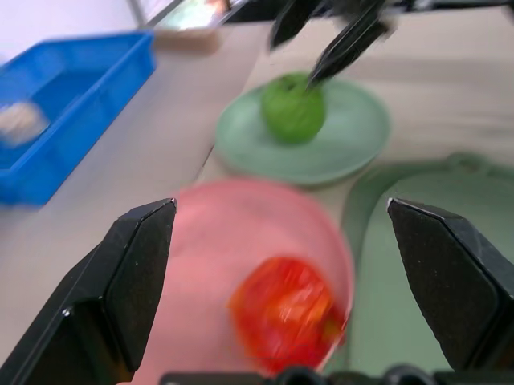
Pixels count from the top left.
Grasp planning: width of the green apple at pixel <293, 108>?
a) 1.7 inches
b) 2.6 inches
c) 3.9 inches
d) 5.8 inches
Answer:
b
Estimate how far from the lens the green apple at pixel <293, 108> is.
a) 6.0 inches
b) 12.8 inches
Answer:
b
